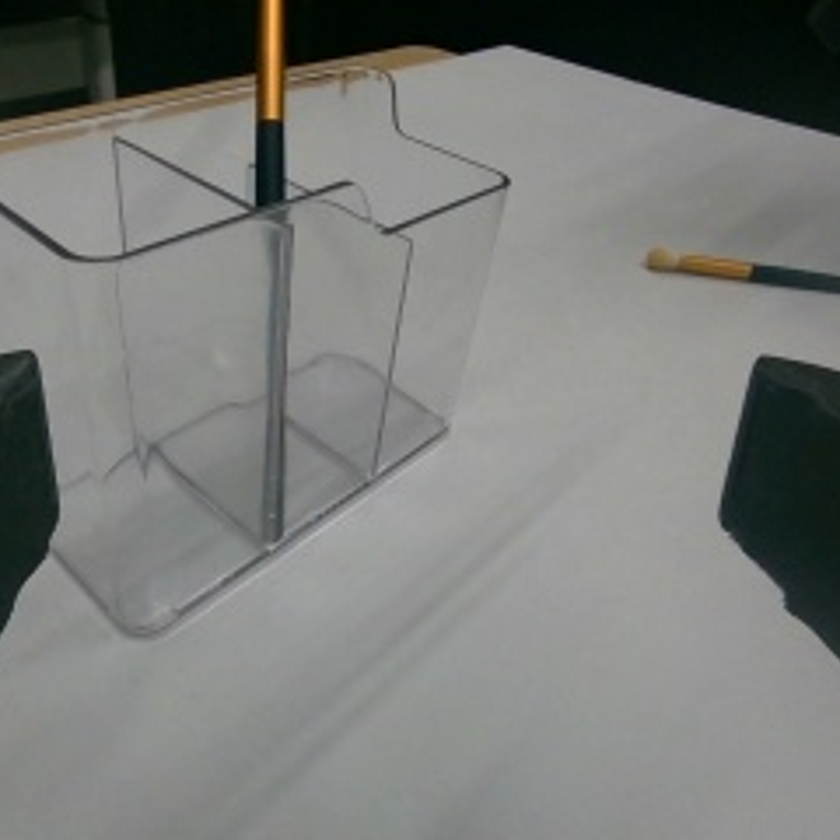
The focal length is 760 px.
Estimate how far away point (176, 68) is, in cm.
239.2
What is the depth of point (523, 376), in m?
0.28
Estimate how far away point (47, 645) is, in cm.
18.0
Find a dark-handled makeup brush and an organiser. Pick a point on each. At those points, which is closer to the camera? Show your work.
Dark-handled makeup brush: pixel (708, 267), depth ≈ 35.7 cm
Organiser: pixel (246, 334), depth ≈ 15.2 cm
Compare the depths: 15.2 < 35.7
Closer to the camera: organiser
